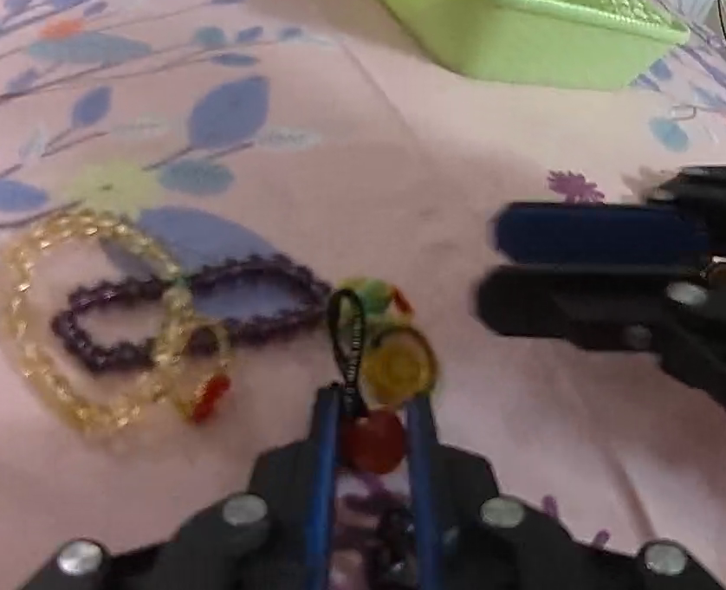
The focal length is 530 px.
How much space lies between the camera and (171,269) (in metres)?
0.144

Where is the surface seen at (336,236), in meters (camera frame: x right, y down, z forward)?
(-0.008, -0.018, 0.163)

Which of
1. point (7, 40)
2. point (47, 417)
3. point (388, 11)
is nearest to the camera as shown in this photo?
point (47, 417)

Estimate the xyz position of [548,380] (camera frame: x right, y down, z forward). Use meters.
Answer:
(0.053, 0.025, 0.146)

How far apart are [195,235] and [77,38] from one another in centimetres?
15.1

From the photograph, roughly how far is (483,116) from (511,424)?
0.142 meters

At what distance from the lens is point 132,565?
0.230 feet

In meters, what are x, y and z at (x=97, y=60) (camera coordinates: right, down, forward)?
(-0.120, -0.105, 0.202)

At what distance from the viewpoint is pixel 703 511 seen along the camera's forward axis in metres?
0.128

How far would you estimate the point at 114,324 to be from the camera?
0.130 m

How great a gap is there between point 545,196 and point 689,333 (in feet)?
0.373

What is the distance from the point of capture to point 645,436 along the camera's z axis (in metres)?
0.140

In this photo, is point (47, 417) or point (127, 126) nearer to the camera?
point (47, 417)

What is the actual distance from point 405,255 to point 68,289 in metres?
0.101

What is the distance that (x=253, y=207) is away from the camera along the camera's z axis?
16.4 centimetres

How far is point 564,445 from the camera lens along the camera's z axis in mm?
135

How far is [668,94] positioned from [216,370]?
329mm

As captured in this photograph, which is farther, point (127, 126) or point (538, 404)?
point (127, 126)

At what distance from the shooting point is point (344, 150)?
188 millimetres

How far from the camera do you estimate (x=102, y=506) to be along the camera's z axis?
0.103 meters

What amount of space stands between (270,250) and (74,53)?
154 millimetres

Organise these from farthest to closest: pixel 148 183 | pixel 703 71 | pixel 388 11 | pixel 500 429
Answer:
pixel 703 71, pixel 388 11, pixel 148 183, pixel 500 429

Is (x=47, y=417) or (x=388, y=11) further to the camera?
(x=388, y=11)
